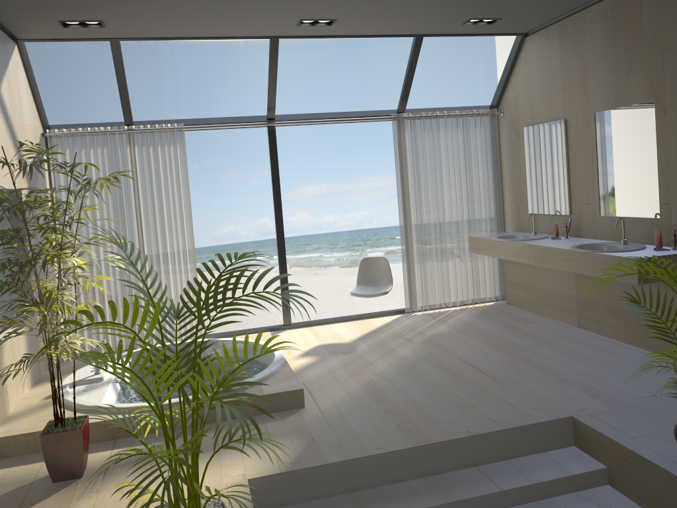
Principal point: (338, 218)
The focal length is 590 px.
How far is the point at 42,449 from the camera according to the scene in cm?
295

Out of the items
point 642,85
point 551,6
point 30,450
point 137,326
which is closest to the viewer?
point 30,450

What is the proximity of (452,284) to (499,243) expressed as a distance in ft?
2.92

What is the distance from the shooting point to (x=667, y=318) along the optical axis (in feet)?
8.95

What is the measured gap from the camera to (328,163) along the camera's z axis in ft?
53.4

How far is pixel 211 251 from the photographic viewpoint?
1578cm

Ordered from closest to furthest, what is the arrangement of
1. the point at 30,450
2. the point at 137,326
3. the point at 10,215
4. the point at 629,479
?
1. the point at 629,479
2. the point at 10,215
3. the point at 30,450
4. the point at 137,326

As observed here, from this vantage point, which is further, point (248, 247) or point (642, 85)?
point (248, 247)

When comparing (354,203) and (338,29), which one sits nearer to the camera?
(338,29)

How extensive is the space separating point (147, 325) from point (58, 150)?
1795 mm

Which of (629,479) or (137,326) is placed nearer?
(629,479)

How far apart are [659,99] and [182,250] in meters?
4.20

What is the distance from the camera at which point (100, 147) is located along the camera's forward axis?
5358 mm

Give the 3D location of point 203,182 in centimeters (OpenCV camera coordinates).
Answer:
(-360, -96, 1566)

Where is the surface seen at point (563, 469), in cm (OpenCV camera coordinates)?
(118, 131, 307)

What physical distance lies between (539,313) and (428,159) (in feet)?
6.25

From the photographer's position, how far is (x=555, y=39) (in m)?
5.32

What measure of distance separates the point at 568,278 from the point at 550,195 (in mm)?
832

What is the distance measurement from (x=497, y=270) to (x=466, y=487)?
367 centimetres

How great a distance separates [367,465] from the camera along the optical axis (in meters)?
3.02

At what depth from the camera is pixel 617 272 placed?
404 cm

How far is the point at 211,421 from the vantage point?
11.9 ft

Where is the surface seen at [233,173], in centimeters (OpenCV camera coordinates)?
(-284, -123, 1587)
